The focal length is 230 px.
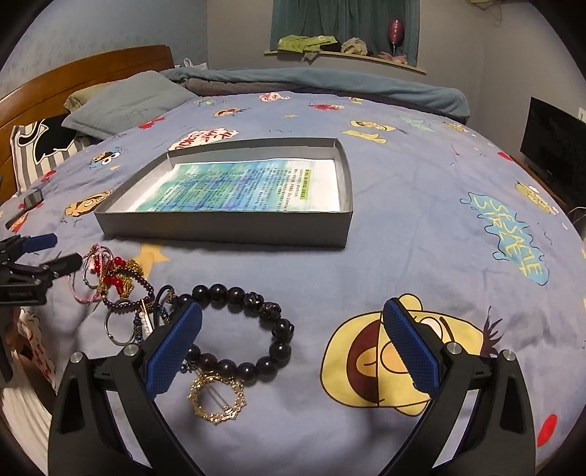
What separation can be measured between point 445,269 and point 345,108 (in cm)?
72.2

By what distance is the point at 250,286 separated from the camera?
166mm

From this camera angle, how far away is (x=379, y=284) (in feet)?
0.50

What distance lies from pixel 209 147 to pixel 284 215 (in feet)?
0.80

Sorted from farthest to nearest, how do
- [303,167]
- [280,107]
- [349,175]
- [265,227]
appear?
[280,107] > [303,167] > [349,175] > [265,227]

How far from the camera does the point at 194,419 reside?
4.21 inches

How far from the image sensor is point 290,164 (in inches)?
12.20

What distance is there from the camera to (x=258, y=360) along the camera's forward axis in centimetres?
13.6

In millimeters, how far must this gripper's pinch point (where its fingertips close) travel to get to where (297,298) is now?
27

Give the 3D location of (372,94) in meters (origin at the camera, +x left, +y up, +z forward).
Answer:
(-0.416, 0.739, 0.911)

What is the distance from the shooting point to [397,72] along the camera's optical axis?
1.55 metres

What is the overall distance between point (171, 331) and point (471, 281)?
0.22 metres

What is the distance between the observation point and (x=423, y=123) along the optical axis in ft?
2.02

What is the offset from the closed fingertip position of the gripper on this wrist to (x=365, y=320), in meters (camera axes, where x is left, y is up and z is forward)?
(-0.050, -0.018, 0.011)

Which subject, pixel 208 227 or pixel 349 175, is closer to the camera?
pixel 208 227

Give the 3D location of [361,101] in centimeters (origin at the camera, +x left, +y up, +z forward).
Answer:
(-32.6, 63.7, 85.3)

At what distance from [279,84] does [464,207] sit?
1.12 meters

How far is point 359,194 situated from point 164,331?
233mm

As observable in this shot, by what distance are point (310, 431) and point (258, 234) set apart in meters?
0.15

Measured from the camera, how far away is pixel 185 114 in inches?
27.42

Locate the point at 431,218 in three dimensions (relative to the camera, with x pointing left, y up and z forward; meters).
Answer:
(-0.157, 0.024, 0.213)

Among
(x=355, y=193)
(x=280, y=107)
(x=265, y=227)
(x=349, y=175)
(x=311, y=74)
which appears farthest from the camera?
(x=311, y=74)

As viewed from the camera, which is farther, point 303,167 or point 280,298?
point 303,167

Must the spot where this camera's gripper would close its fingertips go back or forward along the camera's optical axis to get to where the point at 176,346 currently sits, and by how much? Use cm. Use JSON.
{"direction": "back", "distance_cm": 5.4}

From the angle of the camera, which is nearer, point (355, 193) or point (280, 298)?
point (280, 298)

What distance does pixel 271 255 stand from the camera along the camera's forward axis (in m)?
0.18

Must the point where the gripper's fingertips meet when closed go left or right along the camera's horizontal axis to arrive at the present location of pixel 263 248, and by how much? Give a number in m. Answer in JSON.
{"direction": "left", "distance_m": 0.024}
